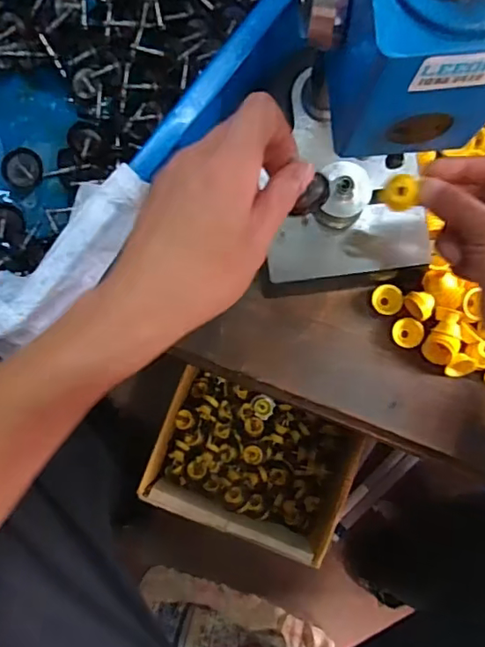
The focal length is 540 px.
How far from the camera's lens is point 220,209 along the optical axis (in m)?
0.26

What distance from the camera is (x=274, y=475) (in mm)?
707

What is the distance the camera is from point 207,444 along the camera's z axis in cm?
68.9

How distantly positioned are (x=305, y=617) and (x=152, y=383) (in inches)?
17.10

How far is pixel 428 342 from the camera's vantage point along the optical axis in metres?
0.45

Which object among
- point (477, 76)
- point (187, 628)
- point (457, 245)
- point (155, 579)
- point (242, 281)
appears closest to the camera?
point (477, 76)

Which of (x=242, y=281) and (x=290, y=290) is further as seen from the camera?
(x=290, y=290)

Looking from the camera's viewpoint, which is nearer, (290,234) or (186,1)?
(290,234)

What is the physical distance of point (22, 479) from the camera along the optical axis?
29.0 cm

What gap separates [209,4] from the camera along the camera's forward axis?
0.47 metres

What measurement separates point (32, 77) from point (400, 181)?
1.078 ft

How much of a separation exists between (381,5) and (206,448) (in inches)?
22.11

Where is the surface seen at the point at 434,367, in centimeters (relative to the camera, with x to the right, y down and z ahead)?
(15.5, 3.8, 45.6)

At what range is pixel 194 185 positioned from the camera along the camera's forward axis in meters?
0.27

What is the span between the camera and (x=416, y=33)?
0.672 ft

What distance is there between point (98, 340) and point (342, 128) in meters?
0.15

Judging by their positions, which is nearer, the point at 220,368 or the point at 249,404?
the point at 220,368

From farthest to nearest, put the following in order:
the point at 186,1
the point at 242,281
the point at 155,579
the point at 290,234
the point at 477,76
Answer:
the point at 155,579 → the point at 186,1 → the point at 290,234 → the point at 242,281 → the point at 477,76

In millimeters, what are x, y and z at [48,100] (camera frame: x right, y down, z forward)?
(-170, -191, 471)

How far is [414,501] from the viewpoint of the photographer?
0.79 m

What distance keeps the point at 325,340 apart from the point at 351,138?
222 millimetres

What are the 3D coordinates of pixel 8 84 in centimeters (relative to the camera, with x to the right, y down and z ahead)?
(-21.2, -21.2, 48.6)

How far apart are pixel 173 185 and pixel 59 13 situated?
29.9 centimetres
